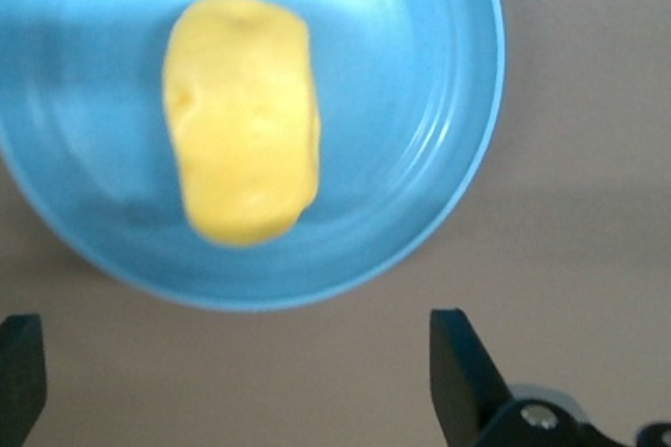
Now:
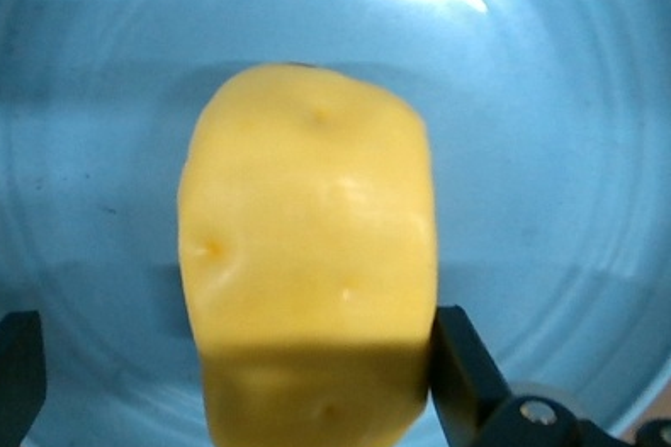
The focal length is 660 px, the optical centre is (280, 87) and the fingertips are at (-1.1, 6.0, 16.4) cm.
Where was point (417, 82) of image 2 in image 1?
[311, 9]
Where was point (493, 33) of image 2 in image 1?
out of view
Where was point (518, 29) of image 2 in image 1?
out of view
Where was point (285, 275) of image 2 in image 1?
[223, 108]
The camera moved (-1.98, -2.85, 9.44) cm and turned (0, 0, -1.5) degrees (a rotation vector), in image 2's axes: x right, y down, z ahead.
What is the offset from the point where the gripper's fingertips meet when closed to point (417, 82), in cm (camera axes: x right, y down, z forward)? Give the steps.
Match in image 1: (311, 9)
Lens distortion: small
With the camera's turn undone = (311, 9) rotated by (0, 0, 1.5) degrees = (313, 10)
Parallax in x = 313 - 417 = -104 px
Pixels from centre = 313 - 280 = 33 px
Depth = (focal length * move right - pixels from centre * move ahead) / parallax = (660 * (-1.98) - 33 * 9.44) / (-104) = (-1306.8 - 311.52) / (-104) = -1618.32 / (-104) = 15.6 cm
Right of the camera = (x - centre x) * depth / focal length = (417 - 280) * 15.6 / 660 = 3.2 cm
Down from the camera = (y - centre y) * depth / focal length = (82 - 87) * 15.6 / 660 = -0.1 cm
Offset = (right, down, depth) - fingertips = (3.2, -0.1, 15.6) - (-1.1, 6.0, 16.4) = (4.3, -6.1, -0.8) cm
Would closing now pinch that exact spot? no
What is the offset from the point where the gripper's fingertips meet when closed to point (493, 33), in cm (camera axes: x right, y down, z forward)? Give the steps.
Match in image 1: out of view, so can't triangulate
Depth ≈ 16.0 cm
Right of the camera = (x - centre x) * depth / focal length = (493 - 280) * 16.0 / 660 = 5.2 cm
Down from the camera = (y - centre y) * depth / focal length = (33 - 87) * 16.0 / 660 = -1.3 cm
Offset = (right, down, depth) - fingertips = (5.2, -1.3, 16.0) - (-1.1, 6.0, 16.4) = (6.3, -7.3, -0.4) cm
Would closing now pinch that exact spot? no
